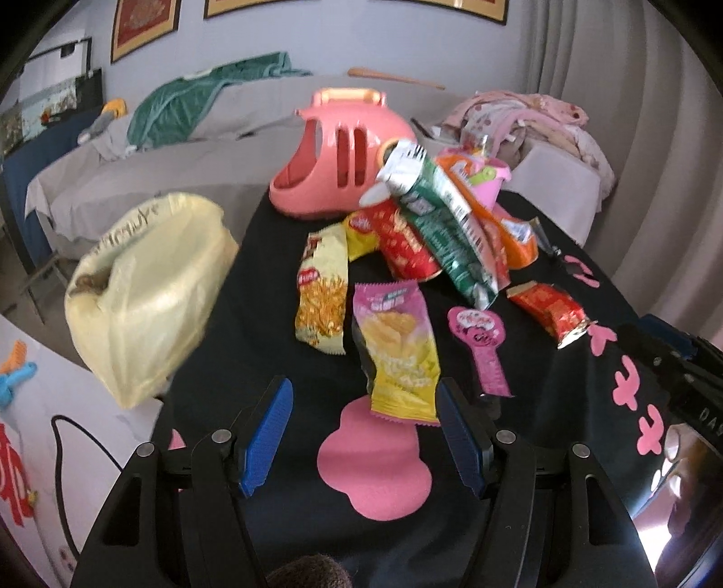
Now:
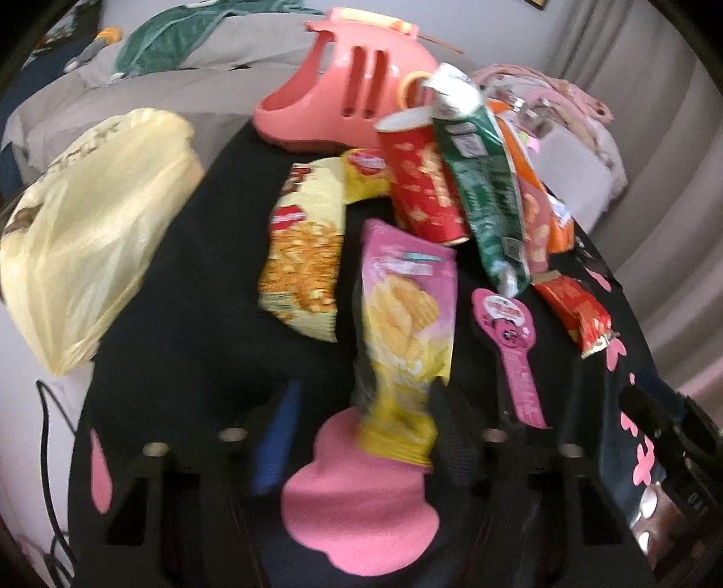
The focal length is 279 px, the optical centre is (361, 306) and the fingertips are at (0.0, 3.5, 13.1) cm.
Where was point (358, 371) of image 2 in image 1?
[365, 372]
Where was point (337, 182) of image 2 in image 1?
[340, 245]
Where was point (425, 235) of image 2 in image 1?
[410, 274]
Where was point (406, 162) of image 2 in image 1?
[384, 225]
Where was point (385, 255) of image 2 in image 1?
[370, 302]
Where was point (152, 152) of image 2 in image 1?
[196, 233]
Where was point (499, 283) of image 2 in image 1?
[475, 300]
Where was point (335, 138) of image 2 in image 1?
[336, 205]
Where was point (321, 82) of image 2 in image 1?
[317, 163]
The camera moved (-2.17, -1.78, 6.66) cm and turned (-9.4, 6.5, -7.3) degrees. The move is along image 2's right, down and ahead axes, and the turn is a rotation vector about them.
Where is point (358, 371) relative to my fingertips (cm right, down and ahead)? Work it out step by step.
Match in image 1: (365, 372)
Lens distortion: small
Without the rotation = (365, 372) rotated by (9.4, -6.5, 7.3) degrees = (328, 323)
Parallax in y = 323 − 371 = -48 px
Pixels from centre = 323 − 306 = 17 px
Depth = (focal length × move down − pixels from centre × move ahead) ÷ parallax = (279 × (-1.78) − 17 × 6.66) ÷ (-48) = (-496.62 − 113.22) ÷ (-48) = -609.84 ÷ (-48) = 12.7 cm
Right of the camera = (x − centre x) × depth ÷ focal length = (358 − 361) × 12.7 ÷ 279 = -0.1 cm
Down from the camera = (y − centre y) × depth ÷ focal length = (371 − 306) × 12.7 ÷ 279 = 3.0 cm
Offset = (right, down, depth) − fingertips = (-0.1, 3.0, 12.7) − (0.0, 3.5, 13.1) = (-0.1, -0.5, -0.4) cm
Between the fingers? yes
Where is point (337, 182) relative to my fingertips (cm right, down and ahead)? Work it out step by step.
Match in image 1: (340, 245)
Lens distortion: too large to triangulate
Depth ≈ 18.8 cm
Right of the camera ≈ -1.8 cm
Down from the camera ≈ -9.0 cm
Offset = (right, down, depth) − fingertips = (-1.8, -9.0, 18.8) − (0.0, 3.5, 13.1) = (-1.8, -12.5, 5.7) cm
Between the fingers? no
